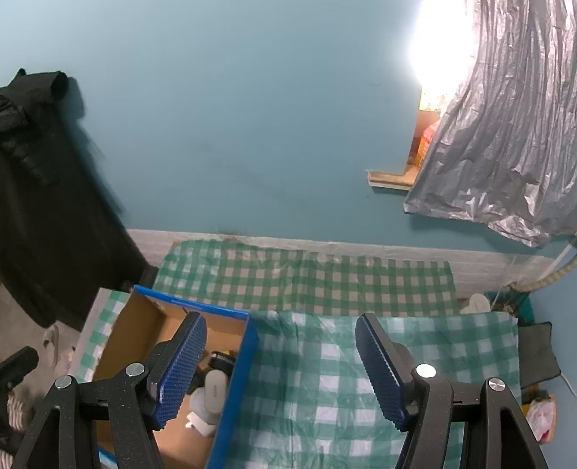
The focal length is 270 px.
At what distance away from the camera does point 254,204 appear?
2.923 feet

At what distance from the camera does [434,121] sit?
0.630 m

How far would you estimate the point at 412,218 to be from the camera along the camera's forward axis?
83.4 cm

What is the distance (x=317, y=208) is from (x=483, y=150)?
561mm

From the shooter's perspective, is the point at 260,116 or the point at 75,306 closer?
the point at 260,116

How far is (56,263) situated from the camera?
0.667 m

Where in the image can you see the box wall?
[231, 406]

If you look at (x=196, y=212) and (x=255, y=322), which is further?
(x=196, y=212)

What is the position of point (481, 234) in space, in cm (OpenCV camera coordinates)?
(74.3, -1.3, 82.6)

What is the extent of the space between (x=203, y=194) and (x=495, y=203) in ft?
3.183

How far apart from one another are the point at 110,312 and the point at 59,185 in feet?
1.820

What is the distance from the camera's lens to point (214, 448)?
257 millimetres

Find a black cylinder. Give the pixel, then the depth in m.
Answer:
[222,361], 0.374 m

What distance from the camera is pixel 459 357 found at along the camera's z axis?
40.3 centimetres

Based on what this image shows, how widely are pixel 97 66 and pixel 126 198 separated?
22.12 inches

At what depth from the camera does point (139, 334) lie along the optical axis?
43.0cm

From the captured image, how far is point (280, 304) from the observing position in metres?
0.885

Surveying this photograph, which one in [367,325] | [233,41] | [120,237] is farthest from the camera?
[120,237]

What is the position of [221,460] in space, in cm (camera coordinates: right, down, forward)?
(-10.3, 35.3, 29.4)
